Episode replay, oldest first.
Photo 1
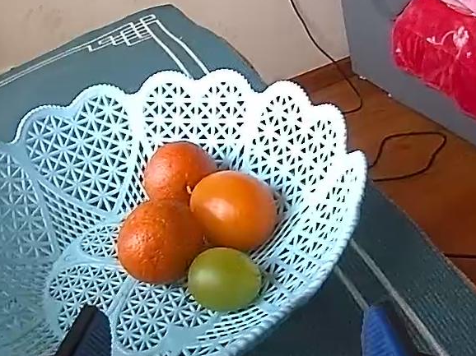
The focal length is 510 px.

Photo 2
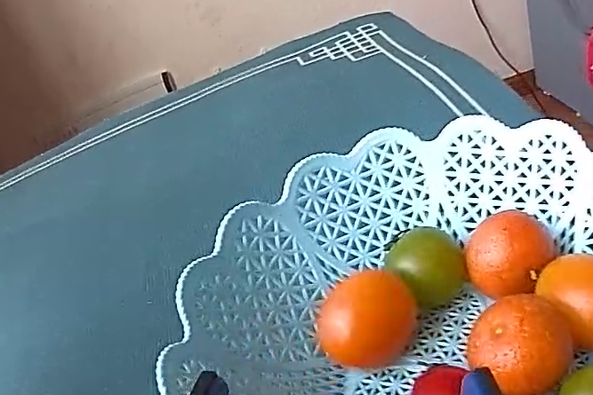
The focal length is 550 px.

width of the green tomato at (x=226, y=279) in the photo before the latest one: 3 cm
